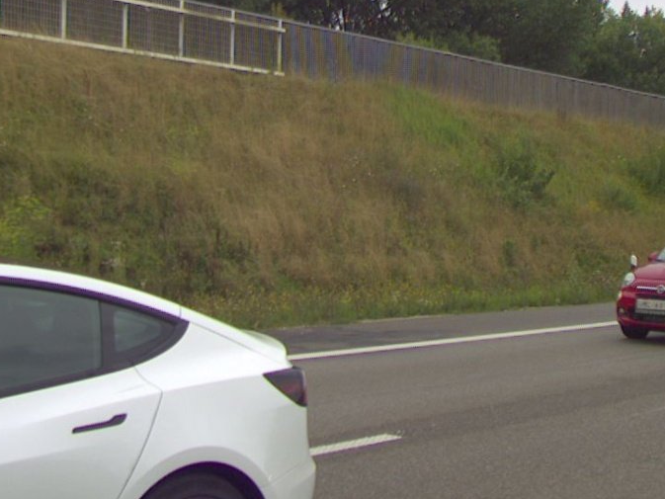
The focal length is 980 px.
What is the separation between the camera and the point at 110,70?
25.4 meters

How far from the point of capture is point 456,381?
10.0m

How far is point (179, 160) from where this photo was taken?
23.0 metres

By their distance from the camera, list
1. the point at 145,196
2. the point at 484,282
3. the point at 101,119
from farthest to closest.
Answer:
the point at 484,282 > the point at 101,119 > the point at 145,196

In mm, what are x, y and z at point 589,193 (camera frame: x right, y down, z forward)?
(9069, -1965, 35898)

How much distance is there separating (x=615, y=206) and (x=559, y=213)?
4.85 meters

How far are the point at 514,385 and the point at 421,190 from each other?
19063mm

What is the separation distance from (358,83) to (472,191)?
18.7 ft

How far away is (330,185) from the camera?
2618cm

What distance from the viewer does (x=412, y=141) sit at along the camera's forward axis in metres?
32.1

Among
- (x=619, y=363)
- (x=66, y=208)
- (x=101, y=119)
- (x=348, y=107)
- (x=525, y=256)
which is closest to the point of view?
(x=619, y=363)

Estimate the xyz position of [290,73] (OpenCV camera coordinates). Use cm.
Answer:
(-137, -539, 3114)

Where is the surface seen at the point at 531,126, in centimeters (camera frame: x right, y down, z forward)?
(764, -460, 3880)

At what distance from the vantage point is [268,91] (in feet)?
96.9

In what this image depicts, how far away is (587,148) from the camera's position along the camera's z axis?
40.8m

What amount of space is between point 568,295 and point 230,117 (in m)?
10.3

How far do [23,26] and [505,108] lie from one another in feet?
67.9

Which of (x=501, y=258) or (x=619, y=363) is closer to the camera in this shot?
(x=619, y=363)

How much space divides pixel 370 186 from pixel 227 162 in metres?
4.63

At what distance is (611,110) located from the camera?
48.4 meters

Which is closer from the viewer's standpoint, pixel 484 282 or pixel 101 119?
pixel 101 119

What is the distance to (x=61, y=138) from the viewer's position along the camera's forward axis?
2221 cm
